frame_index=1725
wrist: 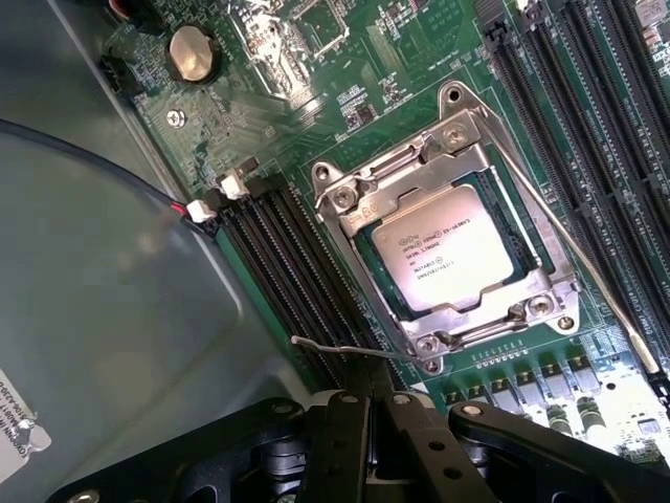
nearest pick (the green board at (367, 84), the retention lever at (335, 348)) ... the green board
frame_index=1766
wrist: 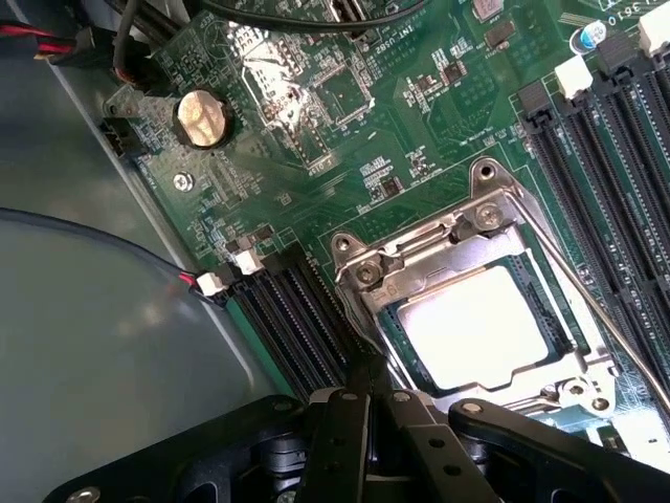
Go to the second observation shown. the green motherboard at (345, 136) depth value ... 14.4 cm
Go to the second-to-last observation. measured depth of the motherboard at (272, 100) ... 16.3 cm
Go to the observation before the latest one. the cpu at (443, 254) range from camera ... 15.4 cm
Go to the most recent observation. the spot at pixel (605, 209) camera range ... 12.6 cm
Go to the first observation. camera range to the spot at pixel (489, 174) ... 14.2 cm
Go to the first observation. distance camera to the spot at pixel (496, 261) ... 14.9 cm
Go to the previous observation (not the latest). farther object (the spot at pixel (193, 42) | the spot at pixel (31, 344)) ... the spot at pixel (193, 42)
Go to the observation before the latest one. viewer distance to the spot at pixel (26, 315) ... 11.6 cm
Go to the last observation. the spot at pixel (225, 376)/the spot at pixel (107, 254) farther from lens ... the spot at pixel (225, 376)
